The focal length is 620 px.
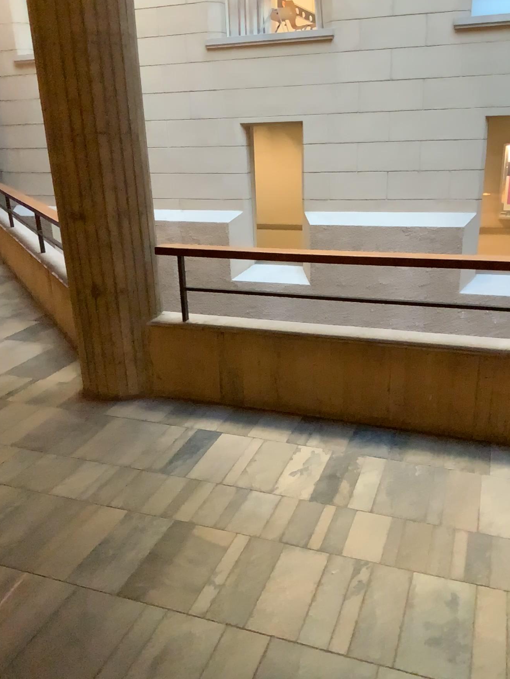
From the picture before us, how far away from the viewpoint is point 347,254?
10.3 ft

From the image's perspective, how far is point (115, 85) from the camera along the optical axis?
3244 mm

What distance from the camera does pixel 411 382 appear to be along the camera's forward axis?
3.22m

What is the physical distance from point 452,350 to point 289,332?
2.83ft

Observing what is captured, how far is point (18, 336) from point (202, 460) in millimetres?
2527

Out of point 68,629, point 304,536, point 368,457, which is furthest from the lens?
point 368,457

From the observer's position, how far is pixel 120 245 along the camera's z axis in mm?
3492

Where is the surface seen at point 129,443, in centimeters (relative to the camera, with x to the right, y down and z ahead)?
(-66, 54, 324)

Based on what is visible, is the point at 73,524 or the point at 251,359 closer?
the point at 73,524

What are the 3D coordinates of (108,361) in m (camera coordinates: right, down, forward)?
(-0.87, 0.13, 3.71)

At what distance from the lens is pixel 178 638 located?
6.59 ft

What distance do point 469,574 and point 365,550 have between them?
0.39 metres

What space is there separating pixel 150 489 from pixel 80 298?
1253mm

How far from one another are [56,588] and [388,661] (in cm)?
118

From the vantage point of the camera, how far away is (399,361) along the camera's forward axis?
322 cm

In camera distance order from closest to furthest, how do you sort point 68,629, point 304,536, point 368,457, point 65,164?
point 68,629 → point 304,536 → point 368,457 → point 65,164

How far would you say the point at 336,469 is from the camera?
2.94m

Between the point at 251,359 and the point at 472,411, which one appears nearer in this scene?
the point at 472,411

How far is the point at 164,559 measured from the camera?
2.38 meters

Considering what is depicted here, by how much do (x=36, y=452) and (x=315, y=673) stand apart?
1905 millimetres

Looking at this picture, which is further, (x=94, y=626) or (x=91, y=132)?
(x=91, y=132)

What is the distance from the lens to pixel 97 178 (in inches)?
130

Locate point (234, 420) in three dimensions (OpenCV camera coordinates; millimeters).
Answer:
(-116, 454, 3473)
